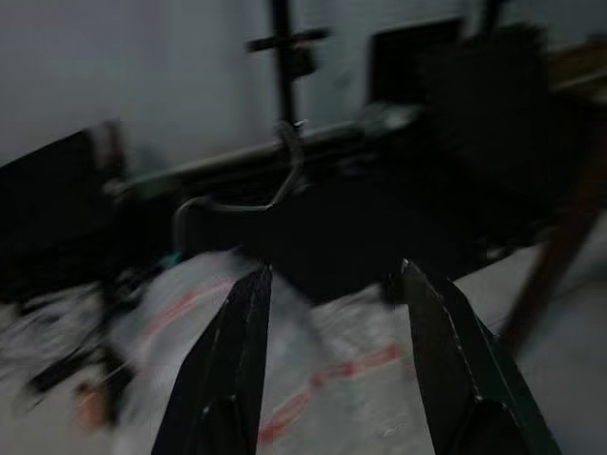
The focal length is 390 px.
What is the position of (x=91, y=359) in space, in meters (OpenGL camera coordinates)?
(-0.556, -0.345, -1.023)

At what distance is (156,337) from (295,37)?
0.891 m

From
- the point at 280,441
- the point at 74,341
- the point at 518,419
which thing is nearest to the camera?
the point at 518,419

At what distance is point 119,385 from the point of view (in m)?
0.955

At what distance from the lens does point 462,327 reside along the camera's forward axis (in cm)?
7.8

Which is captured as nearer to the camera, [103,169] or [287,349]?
[287,349]

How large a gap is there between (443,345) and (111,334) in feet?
3.757

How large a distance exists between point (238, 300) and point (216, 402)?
28 millimetres

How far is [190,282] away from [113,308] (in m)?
0.406

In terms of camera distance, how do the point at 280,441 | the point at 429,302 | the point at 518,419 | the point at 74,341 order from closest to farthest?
the point at 518,419 < the point at 429,302 < the point at 280,441 < the point at 74,341

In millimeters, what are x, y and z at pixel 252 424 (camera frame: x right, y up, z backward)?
(-10, -39, -78)

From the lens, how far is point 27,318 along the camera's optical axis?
3.676 ft

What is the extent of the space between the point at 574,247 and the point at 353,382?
1.820 ft

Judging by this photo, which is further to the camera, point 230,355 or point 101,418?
point 101,418

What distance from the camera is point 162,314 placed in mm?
814

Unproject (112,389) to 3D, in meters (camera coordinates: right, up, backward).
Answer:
(-0.467, -0.397, -0.955)

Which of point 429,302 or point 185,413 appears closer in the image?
point 185,413

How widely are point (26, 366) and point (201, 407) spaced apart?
122.8 cm

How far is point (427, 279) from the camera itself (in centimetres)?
9.6

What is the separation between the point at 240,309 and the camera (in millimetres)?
88

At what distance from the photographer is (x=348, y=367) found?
0.956m

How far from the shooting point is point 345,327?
1009 millimetres

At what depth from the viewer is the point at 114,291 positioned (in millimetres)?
1160
